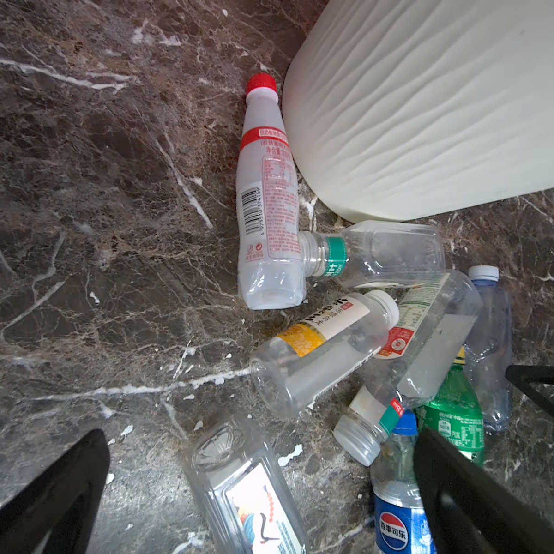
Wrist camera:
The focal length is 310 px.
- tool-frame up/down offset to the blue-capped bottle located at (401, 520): down by 0.22 metres
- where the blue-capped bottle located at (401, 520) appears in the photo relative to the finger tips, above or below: below
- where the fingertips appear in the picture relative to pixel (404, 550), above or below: above
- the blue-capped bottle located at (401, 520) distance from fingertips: 0.27 metres
